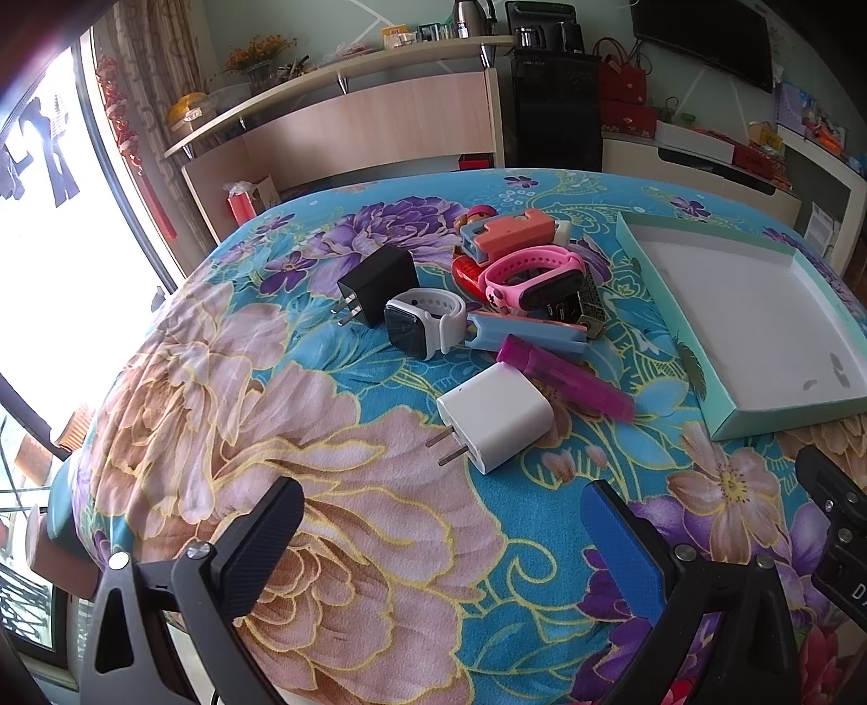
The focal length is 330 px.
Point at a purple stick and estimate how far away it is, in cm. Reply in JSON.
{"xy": [566, 378], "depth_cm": 15.8}
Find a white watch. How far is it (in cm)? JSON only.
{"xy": [424, 324], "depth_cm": 18.8}
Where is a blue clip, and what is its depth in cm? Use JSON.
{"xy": [542, 333], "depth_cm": 17.0}
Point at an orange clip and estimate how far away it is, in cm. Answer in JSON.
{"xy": [512, 233], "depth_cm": 21.7}
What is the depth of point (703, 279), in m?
0.225
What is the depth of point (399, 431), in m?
0.178
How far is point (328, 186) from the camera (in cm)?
149.8
